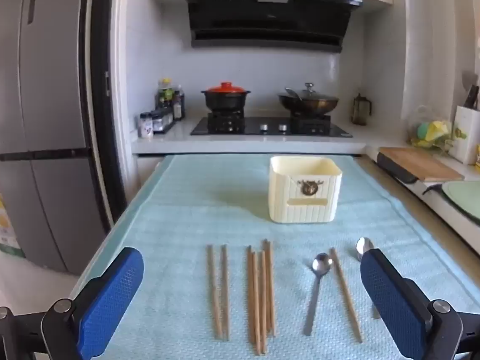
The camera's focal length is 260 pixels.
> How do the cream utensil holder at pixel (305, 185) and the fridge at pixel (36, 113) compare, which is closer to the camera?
the cream utensil holder
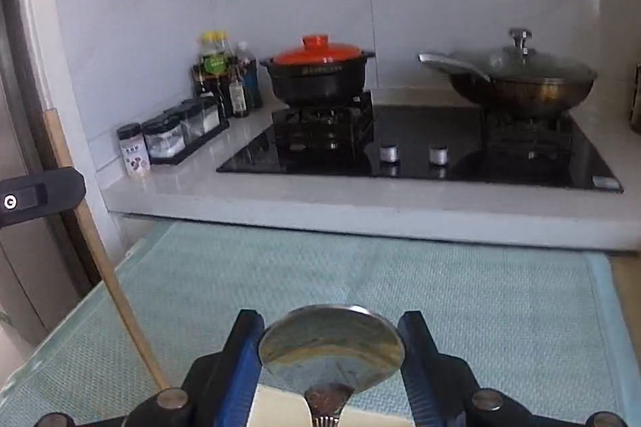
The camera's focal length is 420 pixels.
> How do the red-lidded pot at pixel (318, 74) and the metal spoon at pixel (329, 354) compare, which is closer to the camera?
the metal spoon
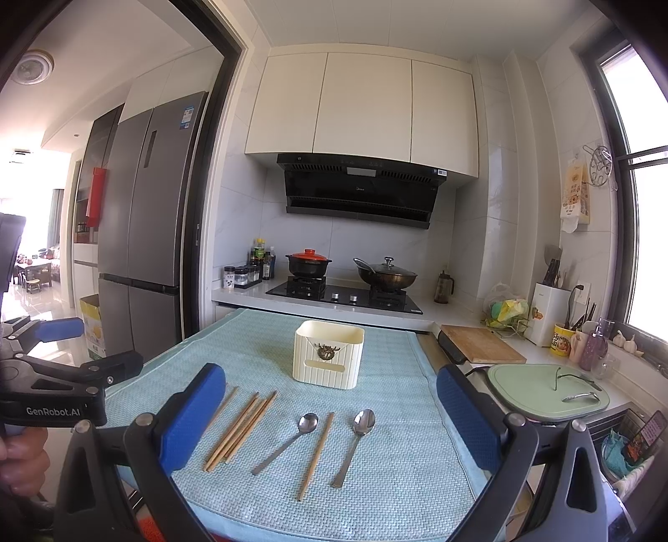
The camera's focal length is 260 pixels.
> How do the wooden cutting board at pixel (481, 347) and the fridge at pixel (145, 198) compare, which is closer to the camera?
the wooden cutting board
